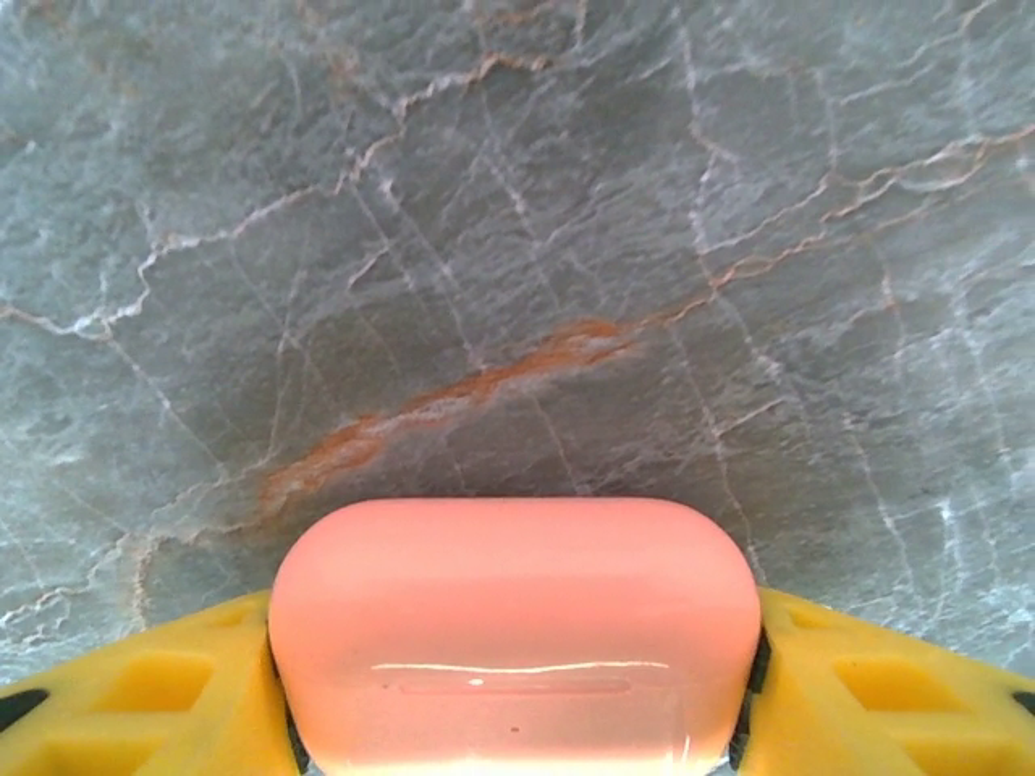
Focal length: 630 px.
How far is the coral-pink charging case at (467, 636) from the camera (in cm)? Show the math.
Actual size ≈ 5.6 cm
Edge pixels: (270, 636), (757, 636)
Size in the image = 757 − 270 = 487 px
Depth = focal length × actual size / size in the image = 630 × 5.6 / 487 = 7.2 cm
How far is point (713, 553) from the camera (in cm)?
7.3
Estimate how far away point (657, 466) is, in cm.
8.4
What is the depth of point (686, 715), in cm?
7.2
